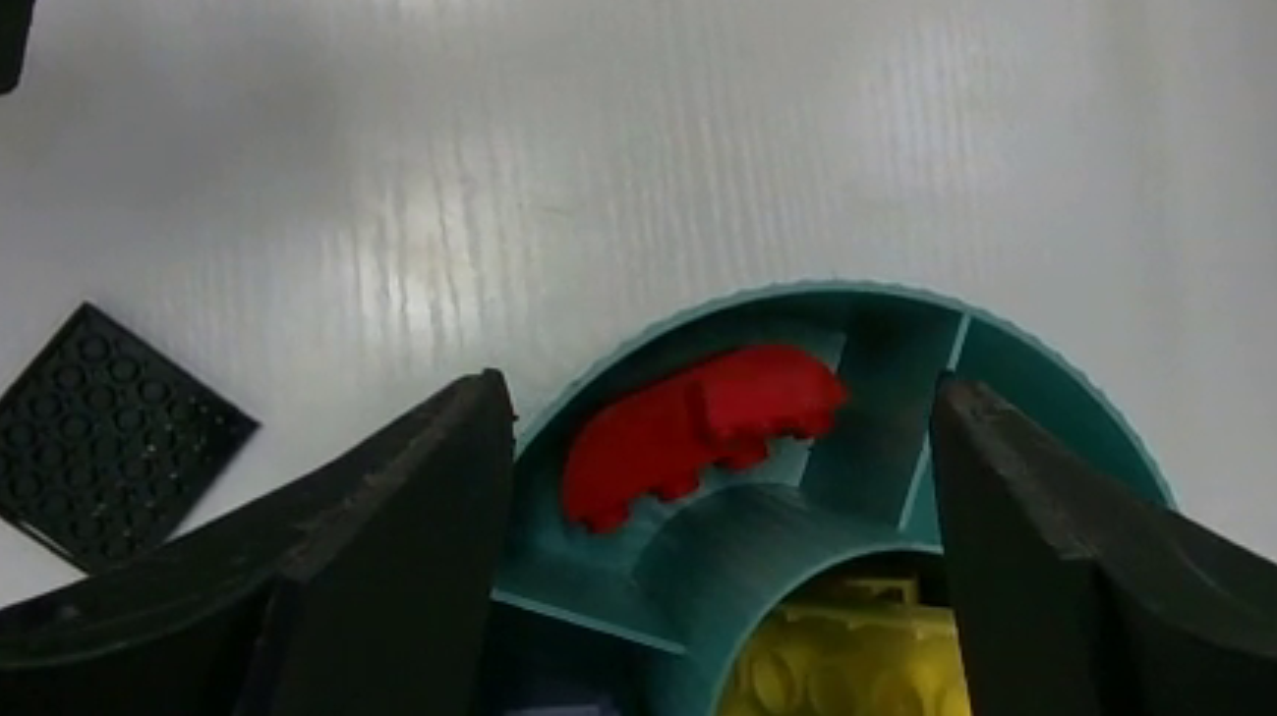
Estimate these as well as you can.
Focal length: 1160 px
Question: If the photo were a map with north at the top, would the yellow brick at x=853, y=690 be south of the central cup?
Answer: Yes

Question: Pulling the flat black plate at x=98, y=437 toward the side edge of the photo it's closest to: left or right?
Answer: Left

